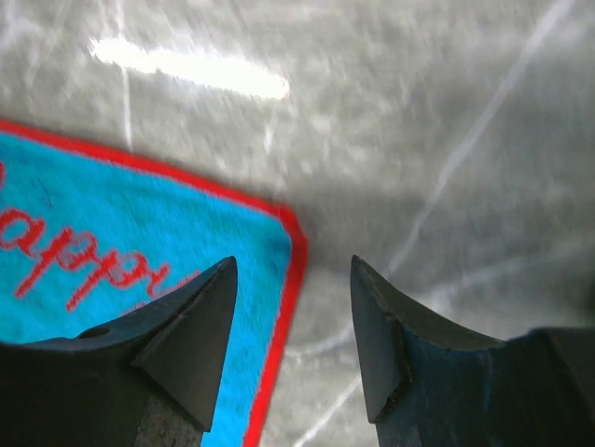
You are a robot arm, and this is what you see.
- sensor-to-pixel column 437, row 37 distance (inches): 5.4
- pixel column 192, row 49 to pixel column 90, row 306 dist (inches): 5.5
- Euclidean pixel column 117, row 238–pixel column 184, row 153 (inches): 2.2
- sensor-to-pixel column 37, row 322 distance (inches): 8.0
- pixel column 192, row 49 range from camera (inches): 5.9
